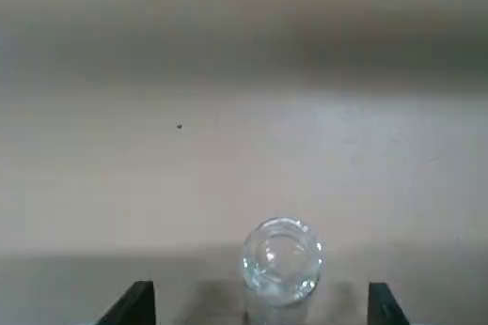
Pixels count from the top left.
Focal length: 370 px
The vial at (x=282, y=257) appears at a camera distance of 5.5 inches.
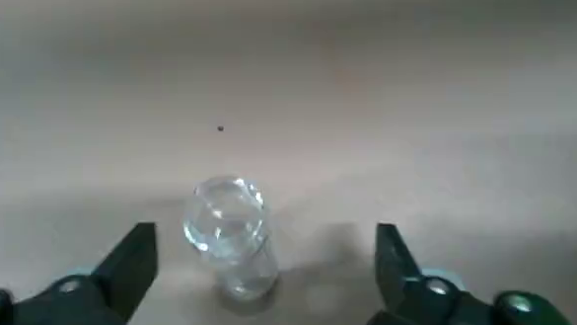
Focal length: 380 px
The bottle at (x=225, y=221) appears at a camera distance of 6.3 inches.
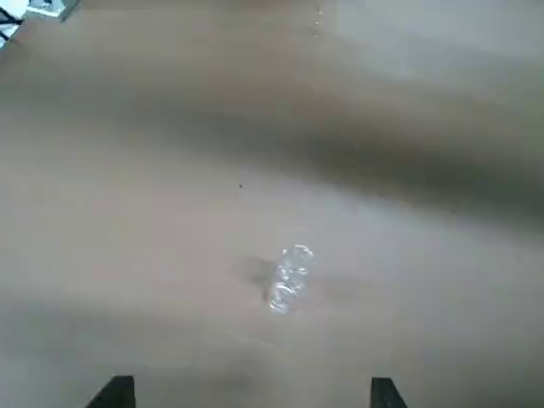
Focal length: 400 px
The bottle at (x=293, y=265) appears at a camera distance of 14.8 inches.
